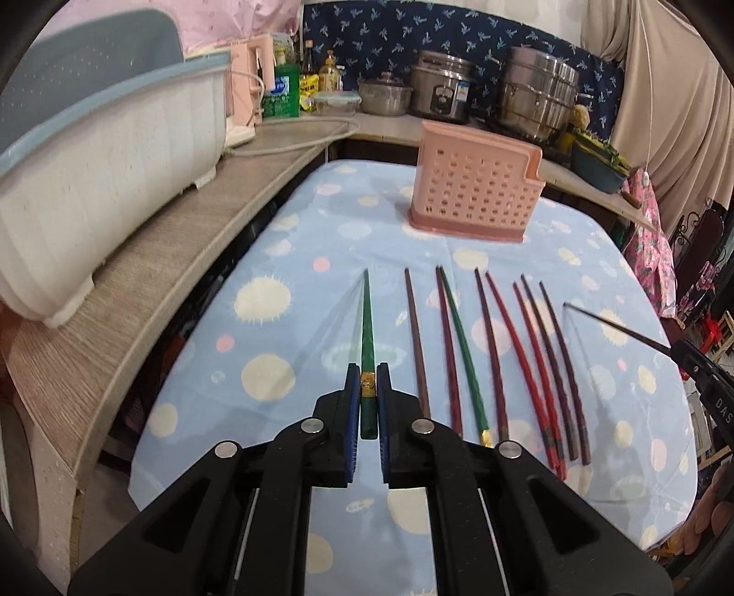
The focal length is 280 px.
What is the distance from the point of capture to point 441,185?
33.7 centimetres

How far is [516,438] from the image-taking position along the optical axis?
19.5 centimetres

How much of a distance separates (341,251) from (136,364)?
0.259 m

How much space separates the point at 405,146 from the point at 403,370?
59.8 centimetres

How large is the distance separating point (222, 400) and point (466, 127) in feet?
3.507

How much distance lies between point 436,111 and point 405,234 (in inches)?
27.66

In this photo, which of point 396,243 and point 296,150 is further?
point 296,150

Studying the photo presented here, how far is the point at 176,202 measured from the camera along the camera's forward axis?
30.3cm

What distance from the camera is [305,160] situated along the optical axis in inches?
16.58

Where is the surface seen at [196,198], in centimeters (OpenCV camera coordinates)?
(-22.9, -13.2, 30.9)

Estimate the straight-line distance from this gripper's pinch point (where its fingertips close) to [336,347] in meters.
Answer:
0.124

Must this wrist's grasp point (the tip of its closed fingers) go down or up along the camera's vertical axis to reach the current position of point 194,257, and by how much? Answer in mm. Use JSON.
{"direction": "up", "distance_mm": 72}

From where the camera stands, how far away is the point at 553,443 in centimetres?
18.5

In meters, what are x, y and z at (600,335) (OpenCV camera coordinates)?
(0.302, 0.049, 0.272)

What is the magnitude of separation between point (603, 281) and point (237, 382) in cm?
52.6

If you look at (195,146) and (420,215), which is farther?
(420,215)

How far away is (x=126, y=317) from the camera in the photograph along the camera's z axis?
0.174 meters

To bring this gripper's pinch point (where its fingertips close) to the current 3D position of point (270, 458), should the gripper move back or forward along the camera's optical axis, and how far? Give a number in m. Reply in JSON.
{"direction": "back", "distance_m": 0.074}

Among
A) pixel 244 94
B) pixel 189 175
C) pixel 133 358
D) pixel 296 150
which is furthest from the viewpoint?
pixel 244 94

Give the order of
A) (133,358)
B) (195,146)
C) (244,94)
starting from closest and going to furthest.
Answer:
(133,358), (195,146), (244,94)

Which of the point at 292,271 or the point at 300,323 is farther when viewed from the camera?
the point at 292,271

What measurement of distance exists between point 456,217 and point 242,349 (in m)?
0.314

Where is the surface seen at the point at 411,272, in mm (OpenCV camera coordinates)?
(50, -29, 325)

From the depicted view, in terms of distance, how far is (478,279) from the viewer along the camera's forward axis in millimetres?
321

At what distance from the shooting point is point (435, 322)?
0.277 m

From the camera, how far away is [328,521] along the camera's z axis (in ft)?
0.490

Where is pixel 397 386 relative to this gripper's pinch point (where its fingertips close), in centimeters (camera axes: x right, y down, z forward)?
(2.5, 4.0, 9.9)
